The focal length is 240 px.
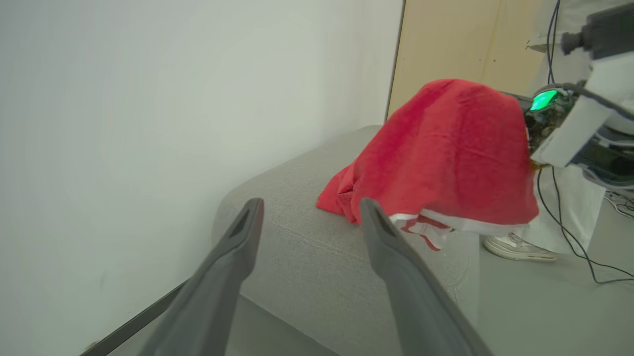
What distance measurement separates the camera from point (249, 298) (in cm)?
50.8

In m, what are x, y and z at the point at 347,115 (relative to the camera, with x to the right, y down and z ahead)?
(0.163, -0.300, 1.267)

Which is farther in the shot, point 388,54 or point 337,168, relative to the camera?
point 388,54

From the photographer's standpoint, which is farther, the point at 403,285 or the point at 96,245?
the point at 96,245

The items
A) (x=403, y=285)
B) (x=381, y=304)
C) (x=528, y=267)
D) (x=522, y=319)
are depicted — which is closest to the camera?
(x=403, y=285)

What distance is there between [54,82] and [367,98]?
52.93 inches

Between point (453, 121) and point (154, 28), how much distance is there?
1.698 ft

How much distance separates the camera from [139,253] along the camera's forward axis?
1.697 ft

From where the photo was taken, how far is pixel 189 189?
58.4cm

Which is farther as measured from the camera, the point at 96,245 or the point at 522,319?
the point at 522,319

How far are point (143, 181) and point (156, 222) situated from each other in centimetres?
10.6

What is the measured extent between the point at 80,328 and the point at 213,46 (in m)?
0.646

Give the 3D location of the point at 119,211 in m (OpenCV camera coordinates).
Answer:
(-0.388, 0.077, 0.462)

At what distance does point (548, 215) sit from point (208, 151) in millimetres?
1088

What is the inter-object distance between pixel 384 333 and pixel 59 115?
0.598m

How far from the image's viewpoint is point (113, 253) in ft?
1.549

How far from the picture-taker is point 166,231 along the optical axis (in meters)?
0.562

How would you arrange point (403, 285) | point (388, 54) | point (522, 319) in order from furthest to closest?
point (388, 54)
point (522, 319)
point (403, 285)

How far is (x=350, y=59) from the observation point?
112.6 cm

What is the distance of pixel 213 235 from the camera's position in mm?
531

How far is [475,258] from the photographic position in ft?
1.377

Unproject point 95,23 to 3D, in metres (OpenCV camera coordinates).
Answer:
(-0.346, -0.234, 0.353)

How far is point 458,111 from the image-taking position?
0.730 feet
